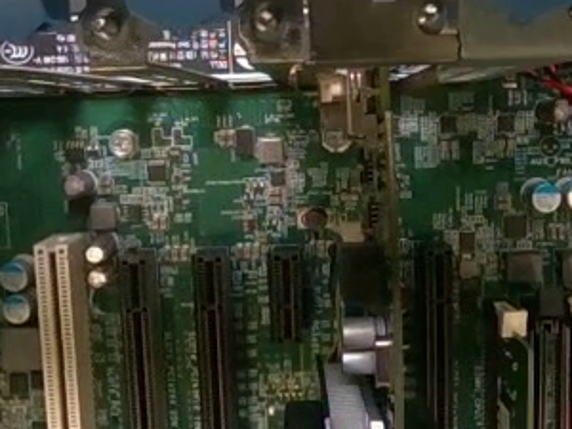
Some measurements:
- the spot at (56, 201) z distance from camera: 21.0 centimeters
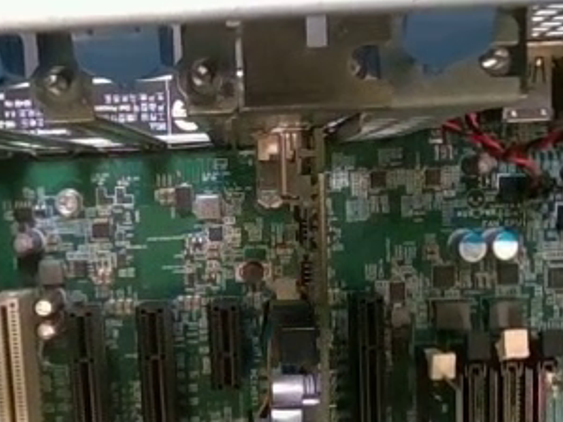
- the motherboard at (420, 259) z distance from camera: 21.8 centimeters
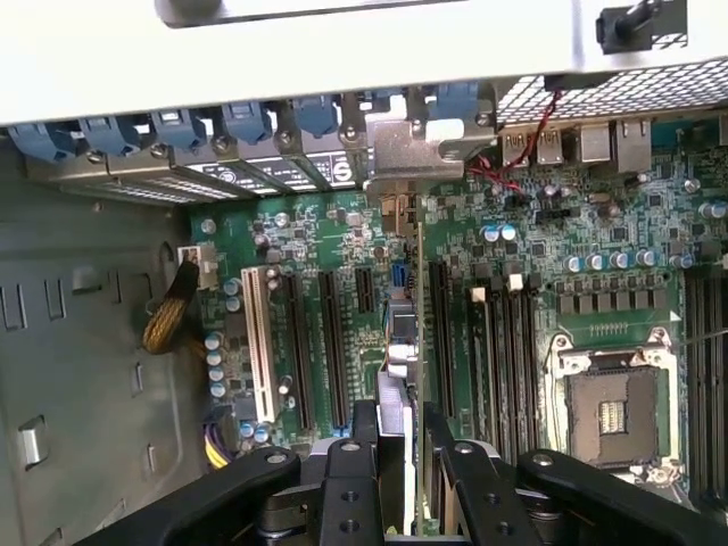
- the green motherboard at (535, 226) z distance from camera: 24.8 centimeters
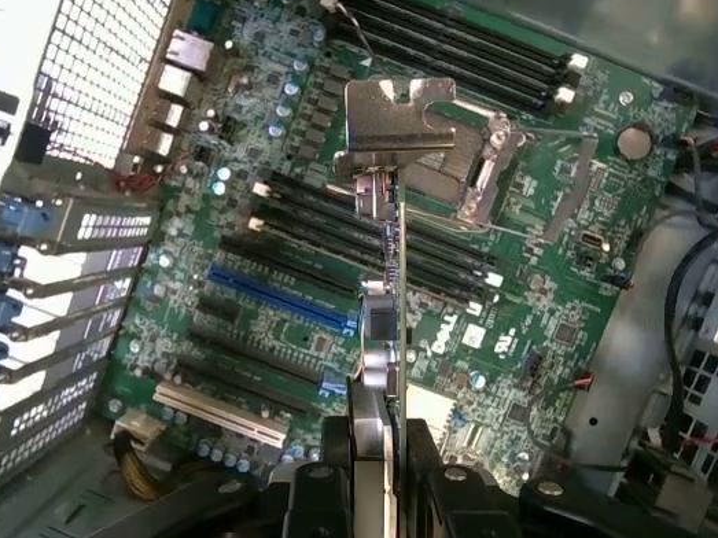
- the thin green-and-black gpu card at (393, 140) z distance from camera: 13.0 centimeters
